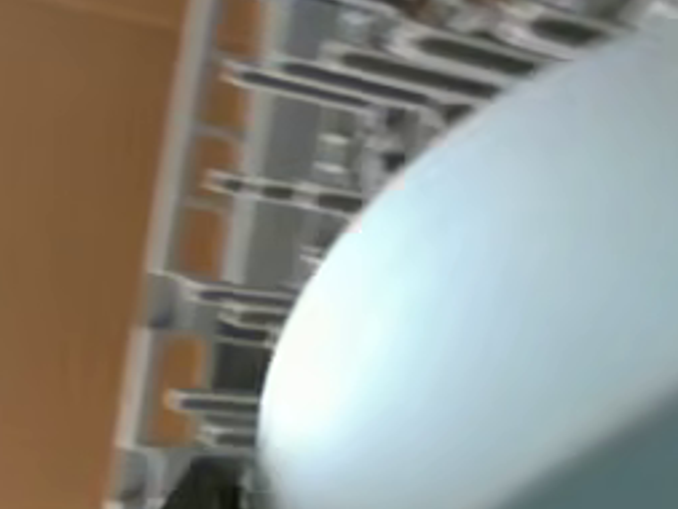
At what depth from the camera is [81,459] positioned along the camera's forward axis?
64.2 cm

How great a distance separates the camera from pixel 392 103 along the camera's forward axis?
0.414 metres

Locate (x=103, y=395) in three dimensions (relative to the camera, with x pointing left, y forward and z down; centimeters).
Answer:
(17.8, 64.2, 10.5)

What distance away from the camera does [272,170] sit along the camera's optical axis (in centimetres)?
47.3

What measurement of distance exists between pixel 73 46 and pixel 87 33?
14 mm

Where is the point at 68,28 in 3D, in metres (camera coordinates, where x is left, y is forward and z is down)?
(0.193, 0.593, -0.161)

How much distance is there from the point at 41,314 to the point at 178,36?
22.8 centimetres

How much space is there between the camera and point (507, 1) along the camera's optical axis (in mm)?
362

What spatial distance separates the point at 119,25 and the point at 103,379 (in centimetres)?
26.1

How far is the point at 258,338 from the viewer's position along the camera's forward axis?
486mm

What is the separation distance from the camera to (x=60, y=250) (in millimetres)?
614

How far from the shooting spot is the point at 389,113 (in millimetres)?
426

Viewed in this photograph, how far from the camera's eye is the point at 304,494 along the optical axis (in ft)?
0.265

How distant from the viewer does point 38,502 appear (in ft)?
2.075

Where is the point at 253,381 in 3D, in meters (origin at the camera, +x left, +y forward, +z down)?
(0.049, 0.489, 0.070)

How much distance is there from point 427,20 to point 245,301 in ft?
0.575

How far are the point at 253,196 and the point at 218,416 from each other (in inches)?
4.67

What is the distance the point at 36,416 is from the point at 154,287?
0.744ft
